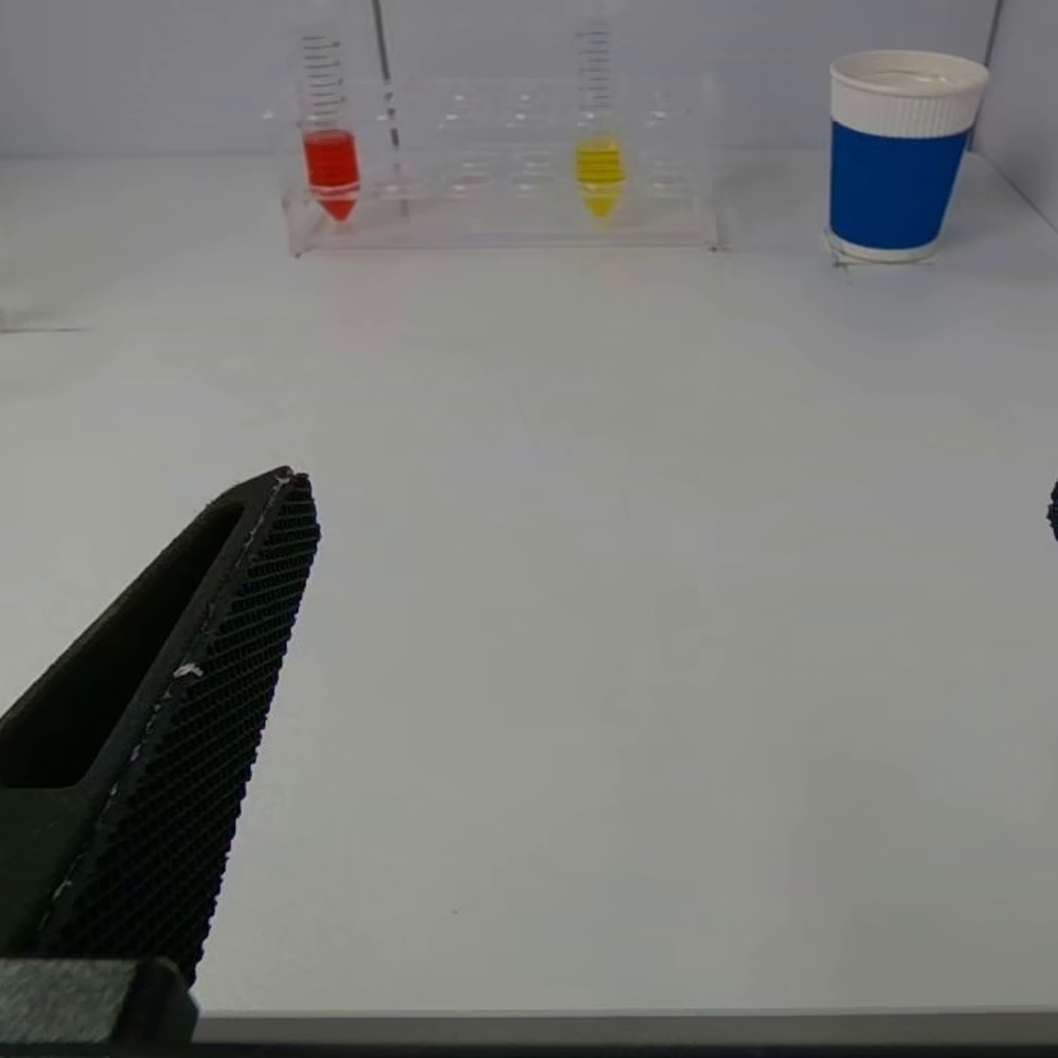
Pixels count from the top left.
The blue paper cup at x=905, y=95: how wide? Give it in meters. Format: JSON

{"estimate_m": 0.062}

